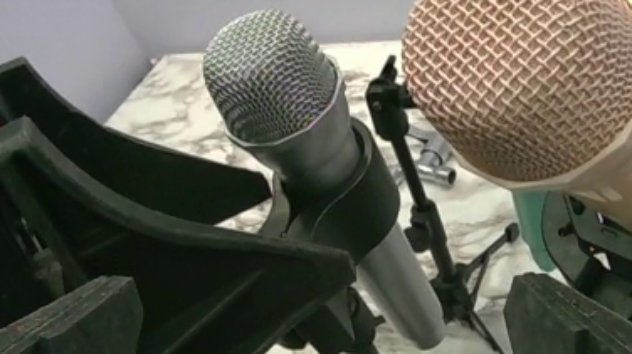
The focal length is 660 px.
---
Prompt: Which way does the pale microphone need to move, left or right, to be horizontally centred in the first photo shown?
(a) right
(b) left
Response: b

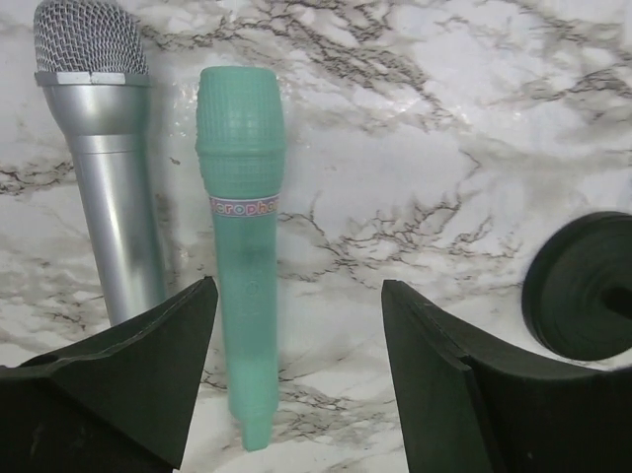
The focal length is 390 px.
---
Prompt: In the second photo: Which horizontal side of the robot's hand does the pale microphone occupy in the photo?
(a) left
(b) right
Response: a

